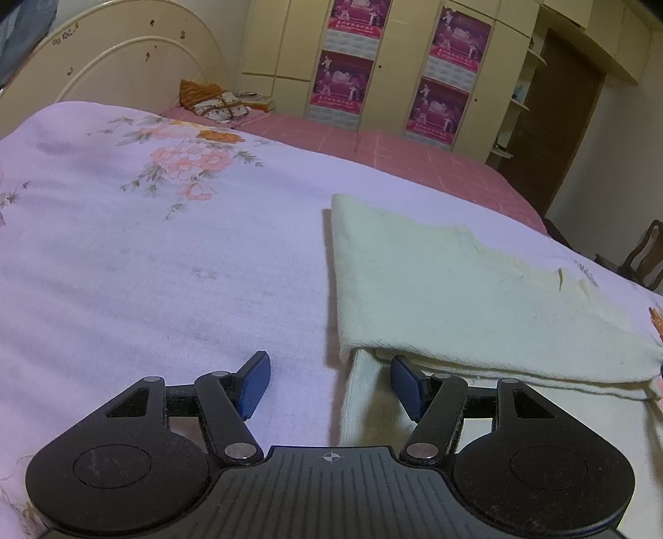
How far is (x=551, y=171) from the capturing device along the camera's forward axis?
2.513 metres

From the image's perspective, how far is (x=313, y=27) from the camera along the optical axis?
1.631 meters

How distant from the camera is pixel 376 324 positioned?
155 millimetres

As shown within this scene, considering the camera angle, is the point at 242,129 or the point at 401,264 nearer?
the point at 401,264

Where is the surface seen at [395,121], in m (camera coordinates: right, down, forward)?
(0.480, -1.252, 2.066)

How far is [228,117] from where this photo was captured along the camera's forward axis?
1.351m

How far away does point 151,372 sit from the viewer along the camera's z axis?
0.392 ft

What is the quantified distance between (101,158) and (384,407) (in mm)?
326

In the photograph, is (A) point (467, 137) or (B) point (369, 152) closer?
(B) point (369, 152)

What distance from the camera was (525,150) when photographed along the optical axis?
2422mm

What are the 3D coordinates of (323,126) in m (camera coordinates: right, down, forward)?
(-0.054, -0.934, 1.628)

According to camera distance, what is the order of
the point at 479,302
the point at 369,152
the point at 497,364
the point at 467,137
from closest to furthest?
the point at 497,364 < the point at 479,302 < the point at 369,152 < the point at 467,137

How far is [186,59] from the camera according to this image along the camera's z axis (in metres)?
1.129

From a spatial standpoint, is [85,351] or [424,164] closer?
[85,351]

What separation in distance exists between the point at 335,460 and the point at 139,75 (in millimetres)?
1455

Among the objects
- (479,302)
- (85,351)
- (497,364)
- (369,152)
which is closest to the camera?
(85,351)

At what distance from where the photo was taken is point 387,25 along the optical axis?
5.155 feet

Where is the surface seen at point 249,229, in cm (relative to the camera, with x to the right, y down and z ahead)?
(-5.6, -3.9, 20.4)

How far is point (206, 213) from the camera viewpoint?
20.7 cm

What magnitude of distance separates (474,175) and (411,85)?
999 millimetres

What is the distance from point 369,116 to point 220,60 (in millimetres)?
1157

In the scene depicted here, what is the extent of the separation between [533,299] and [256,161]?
0.288 meters

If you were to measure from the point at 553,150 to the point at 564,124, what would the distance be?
1.084 ft
